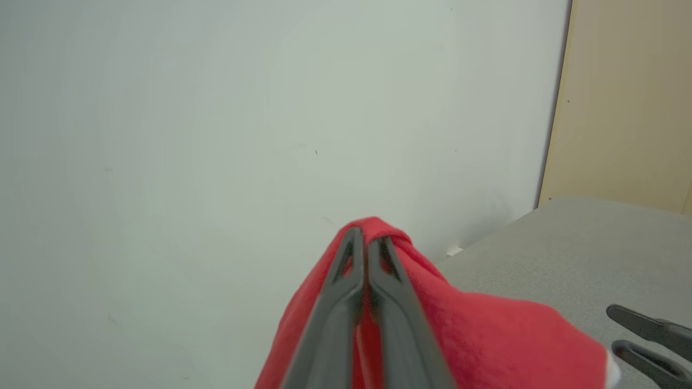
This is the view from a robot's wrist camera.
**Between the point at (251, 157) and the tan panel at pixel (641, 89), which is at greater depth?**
The tan panel at pixel (641, 89).

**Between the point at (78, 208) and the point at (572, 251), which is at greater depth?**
The point at (572, 251).

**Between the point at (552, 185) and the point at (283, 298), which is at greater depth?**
The point at (552, 185).

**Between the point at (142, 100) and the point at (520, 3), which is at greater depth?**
The point at (520, 3).

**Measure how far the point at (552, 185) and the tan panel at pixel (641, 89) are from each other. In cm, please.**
About 49.1 centimeters.

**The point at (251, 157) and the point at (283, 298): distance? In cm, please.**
About 32.4 centimeters.

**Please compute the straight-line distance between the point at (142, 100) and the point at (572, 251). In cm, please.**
About 90.2 centimeters.

